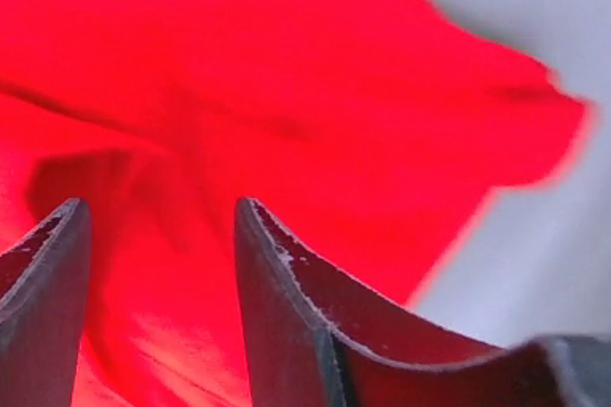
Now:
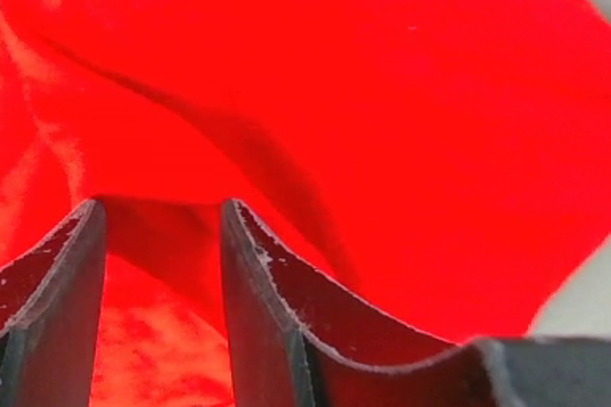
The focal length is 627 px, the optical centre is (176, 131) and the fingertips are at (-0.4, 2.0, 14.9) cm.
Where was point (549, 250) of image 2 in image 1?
[407, 251]
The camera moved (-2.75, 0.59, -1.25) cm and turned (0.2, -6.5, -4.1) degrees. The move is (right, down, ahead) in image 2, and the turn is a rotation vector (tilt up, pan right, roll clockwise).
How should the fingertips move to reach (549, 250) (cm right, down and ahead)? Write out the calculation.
Match in image 1: (407, 251)
Lens distortion: small
Without the rotation = (407, 251) rotated by (-0.2, 6.5, 4.1) degrees = (482, 279)
Parallax in x = 482 - 549 = -67 px
Pixels from centre = 482 - 176 = 306 px
Depth = (focal length * move right - pixels from centre * move ahead) / parallax = (627 * (-2.75) - 306 * (-1.25)) / (-67) = (-1724.25 - (-382.5)) / (-67) = -1341.75 / (-67) = 20.0 cm
Right of the camera = (x - centre x) * depth / focal length = (549 - 176) * 20.0 / 627 = 11.9 cm
Down from the camera = (y - centre y) * depth / focal length = (250 - 131) * 20.0 / 627 = 3.8 cm
Offset = (right, down, depth) - fingertips = (11.9, 3.8, 20.0) - (-0.4, 2.0, 14.9) = (12.3, 1.8, 5.1) cm
Between the fingers? no
